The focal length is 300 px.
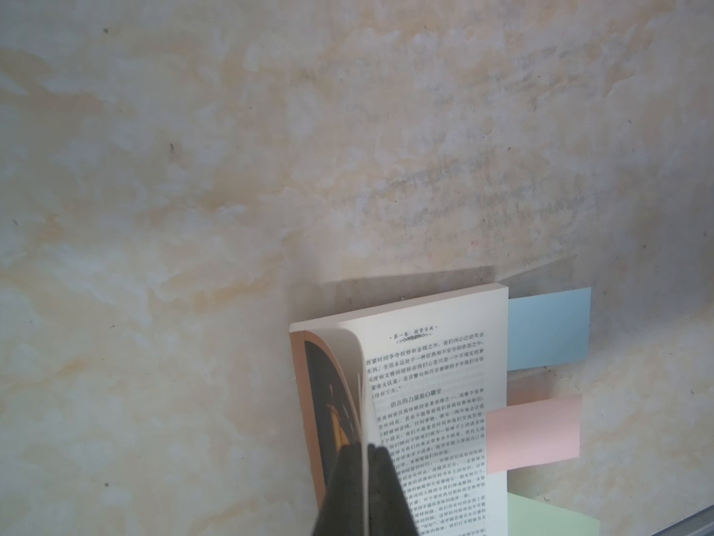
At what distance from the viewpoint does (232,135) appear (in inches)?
6.59

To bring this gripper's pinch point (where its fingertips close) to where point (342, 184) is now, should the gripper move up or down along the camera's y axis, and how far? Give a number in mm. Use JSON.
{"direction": "up", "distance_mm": 101}

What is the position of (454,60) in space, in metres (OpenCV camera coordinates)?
(0.058, -0.117, 0.186)

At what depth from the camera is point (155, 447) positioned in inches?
7.19

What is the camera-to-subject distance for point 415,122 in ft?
0.613

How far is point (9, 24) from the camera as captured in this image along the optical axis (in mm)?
141

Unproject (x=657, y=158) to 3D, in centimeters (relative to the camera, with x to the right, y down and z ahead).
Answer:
(21.7, -7.4, 22.4)

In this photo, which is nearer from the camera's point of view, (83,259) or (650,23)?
(83,259)

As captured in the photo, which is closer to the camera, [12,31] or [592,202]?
[12,31]

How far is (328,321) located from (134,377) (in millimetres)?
121

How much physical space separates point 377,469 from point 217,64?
7.50 inches

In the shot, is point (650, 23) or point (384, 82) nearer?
point (384, 82)

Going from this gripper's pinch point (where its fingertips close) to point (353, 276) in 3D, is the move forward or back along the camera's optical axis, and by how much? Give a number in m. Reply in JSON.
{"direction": "forward", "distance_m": 0.099}

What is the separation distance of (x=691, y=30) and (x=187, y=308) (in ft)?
1.228

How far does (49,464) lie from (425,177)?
0.923 feet

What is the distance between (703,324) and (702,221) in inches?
3.30

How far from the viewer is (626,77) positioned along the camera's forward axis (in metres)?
0.210

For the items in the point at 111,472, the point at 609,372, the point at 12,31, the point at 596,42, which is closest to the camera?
the point at 12,31

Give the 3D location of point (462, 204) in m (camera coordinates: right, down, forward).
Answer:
(0.069, -0.038, 0.200)

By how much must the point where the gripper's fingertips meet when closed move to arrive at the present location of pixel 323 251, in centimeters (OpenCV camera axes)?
(-1.9, -6.2, 9.3)

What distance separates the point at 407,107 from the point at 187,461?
25.1 centimetres

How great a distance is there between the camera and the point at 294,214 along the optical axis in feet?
0.591

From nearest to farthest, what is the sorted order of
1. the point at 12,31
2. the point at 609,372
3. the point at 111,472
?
the point at 12,31, the point at 111,472, the point at 609,372

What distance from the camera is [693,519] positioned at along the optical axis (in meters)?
0.299

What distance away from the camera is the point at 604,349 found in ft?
0.791

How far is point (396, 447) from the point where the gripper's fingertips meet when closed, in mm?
131

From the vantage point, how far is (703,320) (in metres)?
0.257
